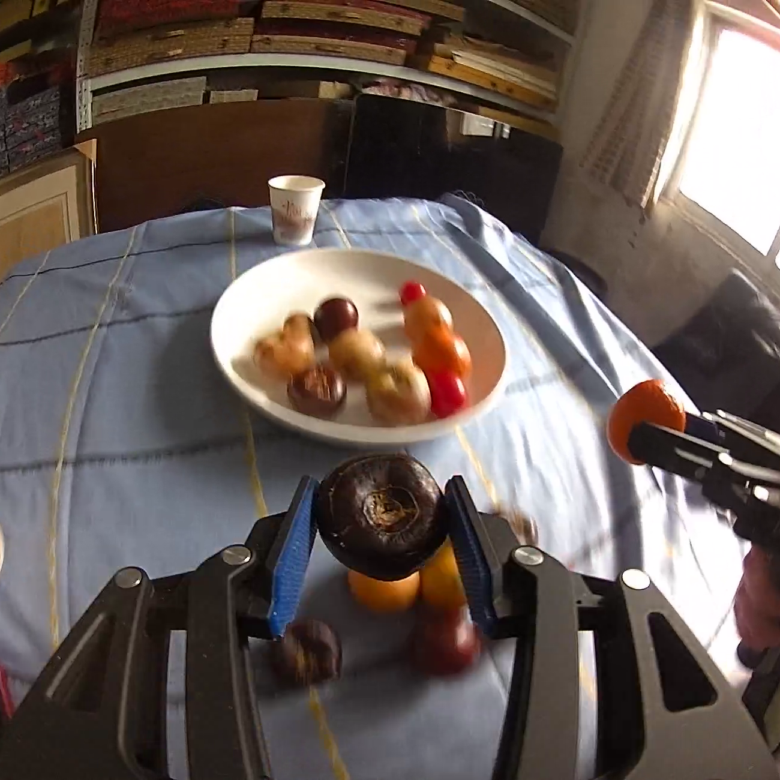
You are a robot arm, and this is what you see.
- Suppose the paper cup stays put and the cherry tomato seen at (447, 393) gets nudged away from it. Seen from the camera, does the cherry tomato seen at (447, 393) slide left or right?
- right
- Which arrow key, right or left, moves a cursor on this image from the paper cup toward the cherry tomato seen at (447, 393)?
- right
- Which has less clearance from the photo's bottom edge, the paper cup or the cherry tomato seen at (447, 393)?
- the cherry tomato
